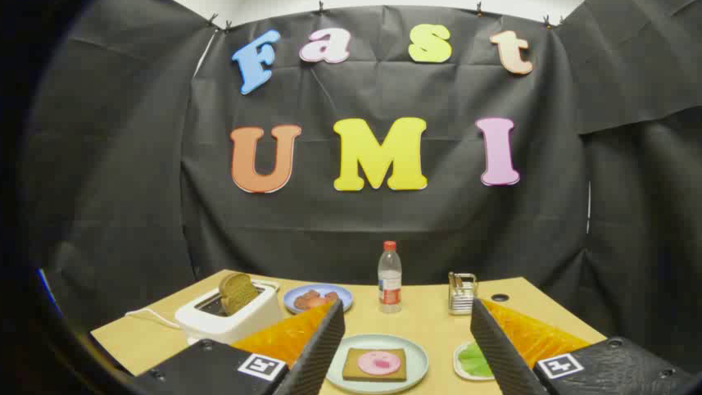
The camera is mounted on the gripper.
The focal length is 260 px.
- How much further away from here is point x=254, y=49 than point x=523, y=248? Use cm. Leave out the unit.
= 14.9
- What depth would a depth sensor at the camera report for point x=463, y=342? Use cm. Leave out the unit.
= 45.8
- Assess if point x=219, y=72 is at a larger distance from the camera than point x=249, y=311. Answer yes or no.
= yes
- In this picture, how far from the camera is point x=517, y=279? Use cm. Leave out the unit.
= 76.4
- Depth estimate for point x=204, y=234, please. Use cm. Leave out the unit.
= 105.2
- Distance from point x=249, y=311 to point x=219, y=72? Use cm. Leave out the unit.
= 124.3
- Could you work out the distance between point x=523, y=248 and point x=254, y=49? Use cm. Leave out the unit.
= 162.9
